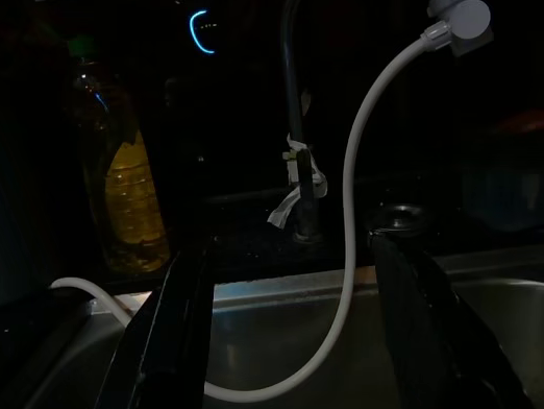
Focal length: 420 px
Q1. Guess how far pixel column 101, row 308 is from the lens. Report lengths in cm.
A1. Roughly 45.5cm

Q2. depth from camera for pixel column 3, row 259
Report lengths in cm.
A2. Roughly 42.2cm

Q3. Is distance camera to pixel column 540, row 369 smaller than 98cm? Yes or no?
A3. Yes

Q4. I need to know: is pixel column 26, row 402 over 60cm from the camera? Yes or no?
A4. No

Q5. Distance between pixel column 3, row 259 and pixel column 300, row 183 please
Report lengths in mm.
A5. Roughly 313mm

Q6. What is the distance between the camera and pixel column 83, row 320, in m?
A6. Roughly 0.445m

